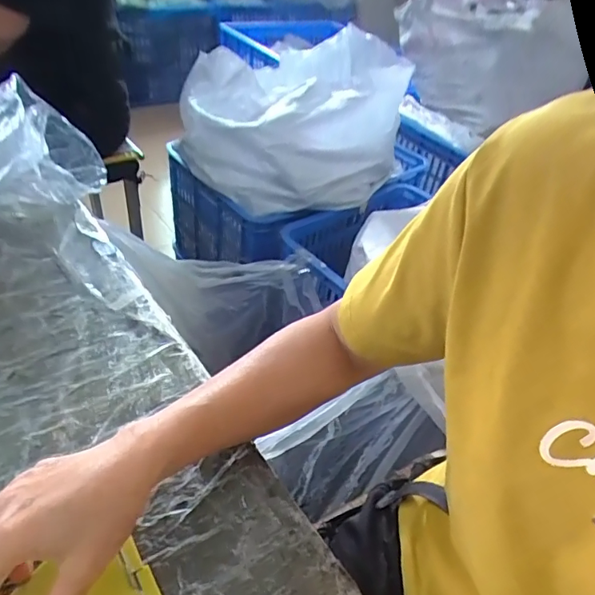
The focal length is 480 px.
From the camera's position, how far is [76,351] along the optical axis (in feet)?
1.485

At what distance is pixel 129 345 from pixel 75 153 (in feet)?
1.159

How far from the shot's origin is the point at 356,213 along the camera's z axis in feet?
3.491

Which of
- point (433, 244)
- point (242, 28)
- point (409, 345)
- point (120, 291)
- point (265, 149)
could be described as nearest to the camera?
point (433, 244)

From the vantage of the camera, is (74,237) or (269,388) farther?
(74,237)

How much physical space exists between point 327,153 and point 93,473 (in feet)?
2.566

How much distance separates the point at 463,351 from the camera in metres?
0.278

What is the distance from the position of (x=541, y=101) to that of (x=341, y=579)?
5.488 ft

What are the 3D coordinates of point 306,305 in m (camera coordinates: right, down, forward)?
(0.018, 0.015, 0.927)

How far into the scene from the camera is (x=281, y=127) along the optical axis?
0.953 m

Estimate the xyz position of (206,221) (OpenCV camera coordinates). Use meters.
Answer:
(-0.219, -0.185, 1.161)

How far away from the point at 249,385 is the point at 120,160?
0.960 meters

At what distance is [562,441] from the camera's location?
0.237 m

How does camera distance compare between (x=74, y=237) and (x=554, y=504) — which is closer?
(x=554, y=504)

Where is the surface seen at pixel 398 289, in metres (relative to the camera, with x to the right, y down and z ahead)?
(0.069, -0.006, 0.327)

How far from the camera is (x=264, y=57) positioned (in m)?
2.011

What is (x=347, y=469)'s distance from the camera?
0.770 metres

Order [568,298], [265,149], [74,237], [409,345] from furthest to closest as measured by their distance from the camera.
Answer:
[265,149], [74,237], [409,345], [568,298]

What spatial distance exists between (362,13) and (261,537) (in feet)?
8.077

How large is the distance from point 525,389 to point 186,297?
0.665 m

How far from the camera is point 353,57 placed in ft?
3.591

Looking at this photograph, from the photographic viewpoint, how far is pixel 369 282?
36.3cm

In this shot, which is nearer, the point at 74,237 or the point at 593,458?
the point at 593,458
